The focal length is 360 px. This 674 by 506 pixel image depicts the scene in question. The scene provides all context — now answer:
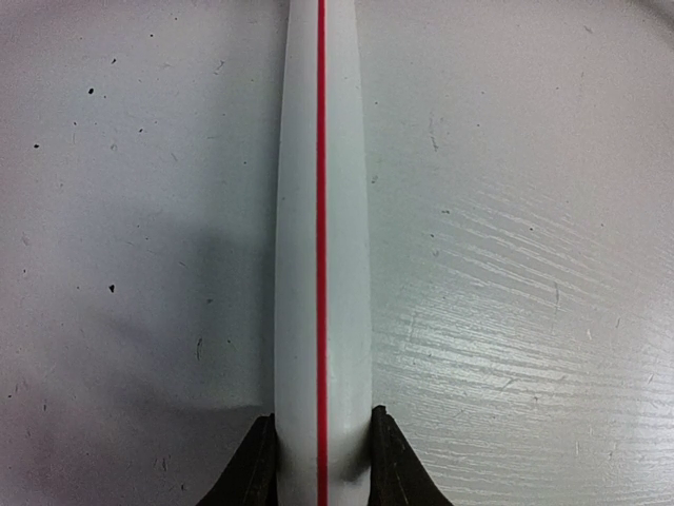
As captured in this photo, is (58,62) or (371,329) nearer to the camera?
(371,329)

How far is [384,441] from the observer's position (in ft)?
0.235

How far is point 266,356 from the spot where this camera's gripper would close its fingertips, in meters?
0.028

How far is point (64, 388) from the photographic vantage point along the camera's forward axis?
98mm

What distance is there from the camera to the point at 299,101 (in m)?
0.114

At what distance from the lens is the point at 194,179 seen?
0.378 ft

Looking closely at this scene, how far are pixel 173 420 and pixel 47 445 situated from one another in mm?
62

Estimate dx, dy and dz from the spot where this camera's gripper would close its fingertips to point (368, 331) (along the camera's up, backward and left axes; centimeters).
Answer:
(2.9, -0.1, -1.1)

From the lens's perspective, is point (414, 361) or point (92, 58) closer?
point (414, 361)

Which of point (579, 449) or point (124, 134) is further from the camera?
point (124, 134)

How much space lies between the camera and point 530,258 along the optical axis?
0.108 m

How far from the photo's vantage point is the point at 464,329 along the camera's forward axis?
0.338 feet

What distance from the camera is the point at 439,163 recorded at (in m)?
0.115

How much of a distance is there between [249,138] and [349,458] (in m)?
0.102

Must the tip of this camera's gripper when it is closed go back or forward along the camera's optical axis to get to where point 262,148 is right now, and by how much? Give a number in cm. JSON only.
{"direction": "forward", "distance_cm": 2.4}

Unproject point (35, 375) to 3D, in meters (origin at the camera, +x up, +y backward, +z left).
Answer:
(-0.049, -0.099, 0.112)

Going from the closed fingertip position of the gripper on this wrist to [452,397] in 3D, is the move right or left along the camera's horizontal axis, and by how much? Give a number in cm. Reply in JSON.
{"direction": "right", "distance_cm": 3.8}

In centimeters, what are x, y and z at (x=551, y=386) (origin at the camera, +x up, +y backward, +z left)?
(-4.7, -9.8, -7.5)

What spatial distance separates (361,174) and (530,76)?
94 millimetres

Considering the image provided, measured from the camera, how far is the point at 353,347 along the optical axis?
0.299 ft

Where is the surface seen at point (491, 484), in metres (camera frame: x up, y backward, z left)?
(-0.078, -0.091, -0.053)

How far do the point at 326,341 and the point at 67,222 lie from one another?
107 mm

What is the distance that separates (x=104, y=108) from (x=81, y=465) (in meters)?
0.142

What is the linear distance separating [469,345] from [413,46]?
11.5 cm

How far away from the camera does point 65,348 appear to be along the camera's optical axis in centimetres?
10.2
